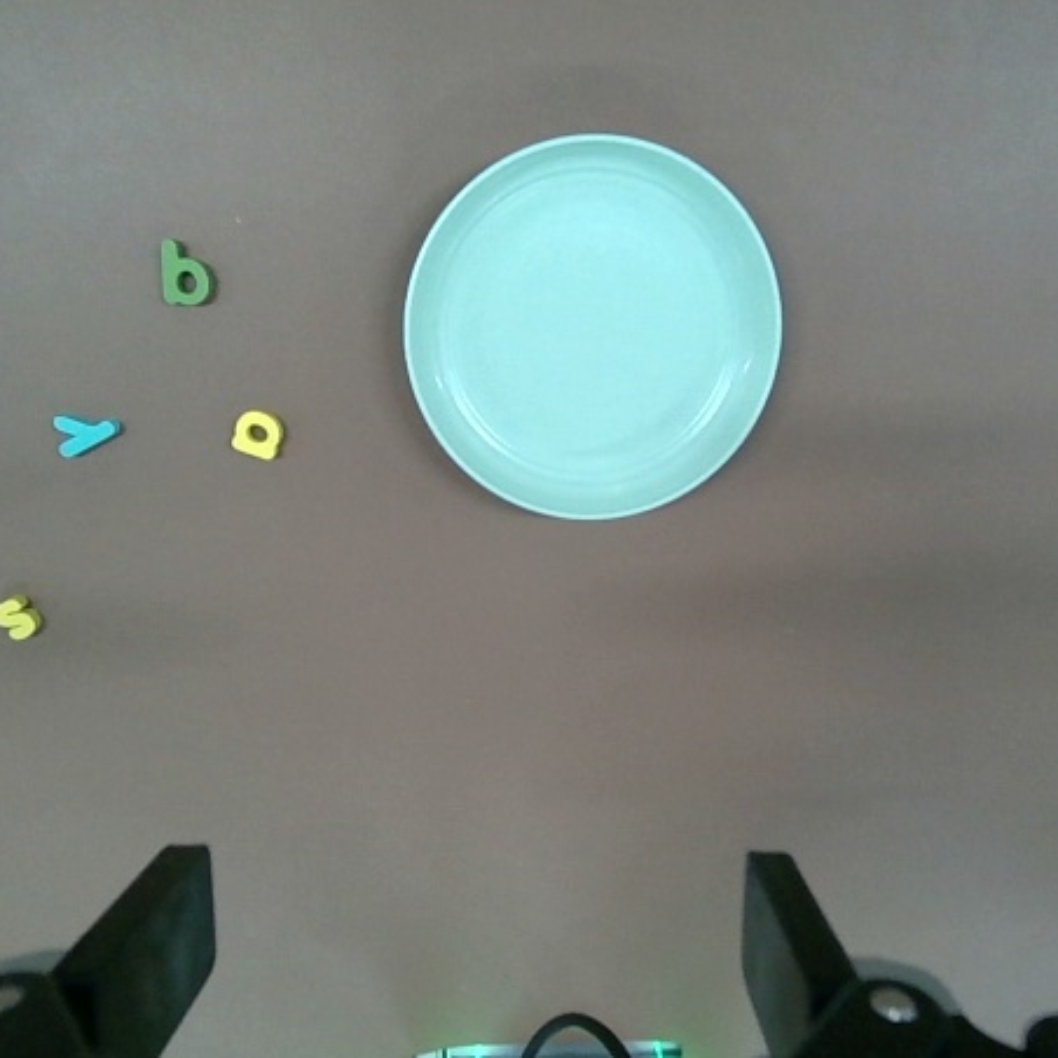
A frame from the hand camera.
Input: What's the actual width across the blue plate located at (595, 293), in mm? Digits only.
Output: 196
